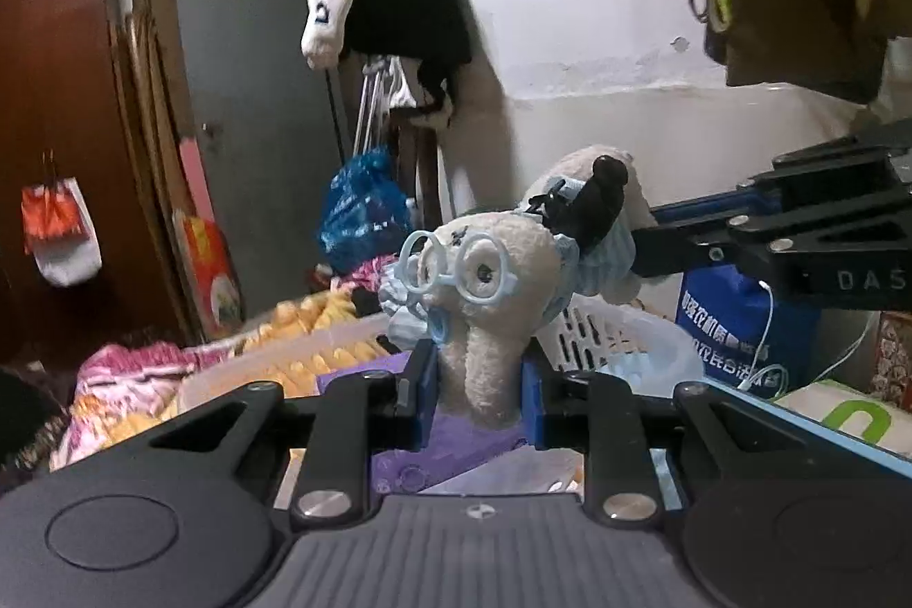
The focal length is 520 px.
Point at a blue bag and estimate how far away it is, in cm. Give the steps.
Location: (365, 221)
Endpoints: (320, 227), (403, 193)
Apparent size = √((403 − 320)² + (227 − 193)²) = 90 px
True size ≈ 29.8 cm
Distance from the camera = focal length × true size / apparent size = 520 × 29.8 / 90 = 172.2 cm
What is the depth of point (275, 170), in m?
2.519
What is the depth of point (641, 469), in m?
0.066
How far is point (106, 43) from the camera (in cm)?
169.6
